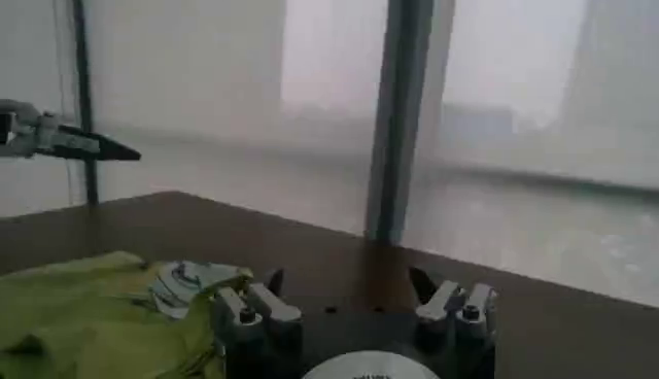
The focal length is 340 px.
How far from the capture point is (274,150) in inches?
32.40

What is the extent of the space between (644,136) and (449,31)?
36.6 cm

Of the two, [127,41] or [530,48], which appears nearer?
[530,48]

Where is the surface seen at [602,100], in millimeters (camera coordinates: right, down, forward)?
(451, -156, 552)

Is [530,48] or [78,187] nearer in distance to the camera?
[530,48]

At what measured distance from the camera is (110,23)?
96.3cm

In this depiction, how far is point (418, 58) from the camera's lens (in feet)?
2.137

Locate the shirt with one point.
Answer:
[94, 319]

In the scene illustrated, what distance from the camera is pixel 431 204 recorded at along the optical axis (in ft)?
2.265

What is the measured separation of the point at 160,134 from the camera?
976 millimetres

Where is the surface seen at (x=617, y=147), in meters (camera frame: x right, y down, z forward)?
(0.478, -0.078, 0.556)

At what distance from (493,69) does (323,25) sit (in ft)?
1.172

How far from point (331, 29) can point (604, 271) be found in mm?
698

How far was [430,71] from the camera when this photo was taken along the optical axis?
2.124 feet

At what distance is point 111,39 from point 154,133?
30.1 centimetres

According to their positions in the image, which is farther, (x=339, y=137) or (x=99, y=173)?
(x=99, y=173)

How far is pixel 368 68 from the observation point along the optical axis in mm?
697

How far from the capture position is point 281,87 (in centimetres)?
79.0
